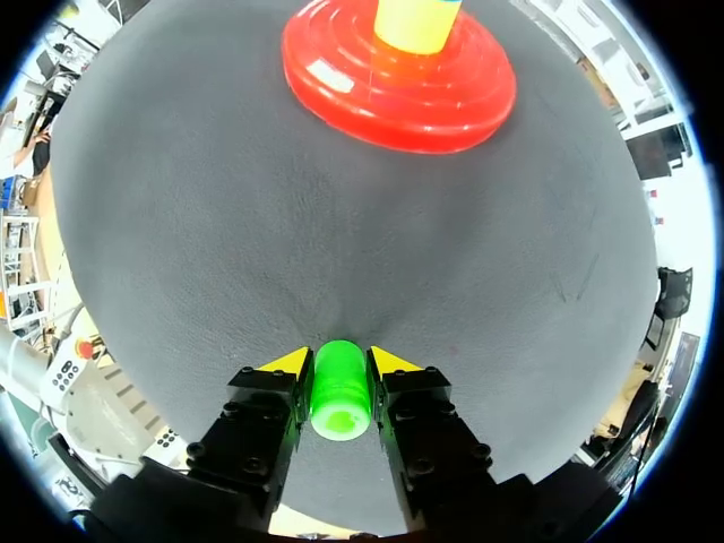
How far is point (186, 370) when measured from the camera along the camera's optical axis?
13.5 centimetres

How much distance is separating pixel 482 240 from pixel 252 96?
0.175 metres

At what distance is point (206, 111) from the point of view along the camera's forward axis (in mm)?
122

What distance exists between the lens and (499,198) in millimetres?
126

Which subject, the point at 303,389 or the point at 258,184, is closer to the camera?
the point at 303,389

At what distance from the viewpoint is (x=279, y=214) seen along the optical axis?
0.128m

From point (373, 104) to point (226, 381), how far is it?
191 mm

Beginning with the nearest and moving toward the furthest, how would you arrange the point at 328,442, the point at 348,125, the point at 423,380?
1. the point at 423,380
2. the point at 348,125
3. the point at 328,442

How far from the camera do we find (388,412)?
70 mm

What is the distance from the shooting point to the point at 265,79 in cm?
12.1

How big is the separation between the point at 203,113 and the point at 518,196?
0.742 ft

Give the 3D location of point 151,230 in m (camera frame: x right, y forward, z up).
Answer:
(-0.143, 0.128, 0.025)

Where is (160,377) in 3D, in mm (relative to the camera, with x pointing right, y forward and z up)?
(-157, 136, -94)

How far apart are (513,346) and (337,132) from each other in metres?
0.181

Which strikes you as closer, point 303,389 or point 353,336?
point 303,389

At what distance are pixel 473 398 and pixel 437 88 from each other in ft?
0.656

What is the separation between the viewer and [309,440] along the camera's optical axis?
0.448 ft

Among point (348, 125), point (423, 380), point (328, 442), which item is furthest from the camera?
point (328, 442)

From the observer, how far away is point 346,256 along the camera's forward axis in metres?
0.129

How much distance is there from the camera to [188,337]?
133 mm

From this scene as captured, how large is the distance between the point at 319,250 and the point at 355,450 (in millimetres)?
146

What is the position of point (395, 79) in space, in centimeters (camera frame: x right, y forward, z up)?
(2.5, 9.9, 10.0)
